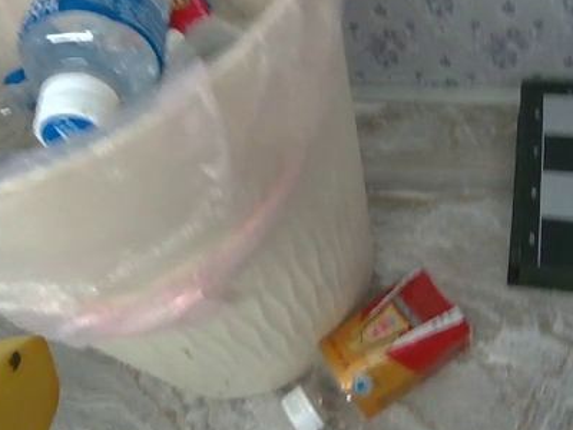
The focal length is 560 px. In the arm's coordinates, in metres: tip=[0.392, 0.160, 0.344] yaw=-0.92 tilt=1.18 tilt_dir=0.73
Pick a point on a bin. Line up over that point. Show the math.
Bin: at (287, 248)
Spot straight below the gripper: below the image
Offset right in the image ≈ -0.050 m
Offset up in the image ≈ 0.112 m
Image right, in the arm's axes = (cos(yaw), sin(yaw)) = (cos(-0.92), sin(-0.92)) = (0.606, -0.796)
Image up, in the arm's axes = (-sin(yaw), cos(yaw)) = (0.796, 0.606)
Move = offset right × image right + offset up × image up = -0.050 × (0.606, -0.796) + 0.112 × (0.796, 0.606) = (0.059, 0.108) m
Target = tip + move = (0.392, 0.160) + (0.059, 0.108) = (0.451, 0.268) m
Length of the move = √(0.059² + 0.108²) = 0.123 m
Already lined up (within 0.02 m)? 0.123 ≥ 0.02, so no
